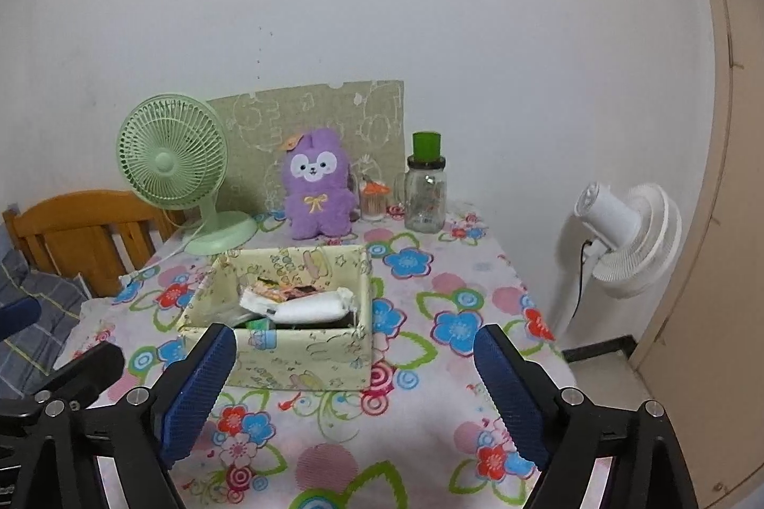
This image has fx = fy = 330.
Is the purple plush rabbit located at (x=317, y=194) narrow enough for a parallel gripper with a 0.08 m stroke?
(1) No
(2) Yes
(1) No
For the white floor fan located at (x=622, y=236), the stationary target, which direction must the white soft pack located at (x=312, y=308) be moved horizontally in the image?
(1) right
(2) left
(1) right
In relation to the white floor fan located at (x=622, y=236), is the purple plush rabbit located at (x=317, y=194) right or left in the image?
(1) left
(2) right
(1) left
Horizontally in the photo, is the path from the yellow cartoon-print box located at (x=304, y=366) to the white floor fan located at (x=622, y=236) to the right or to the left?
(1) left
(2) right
(2) right
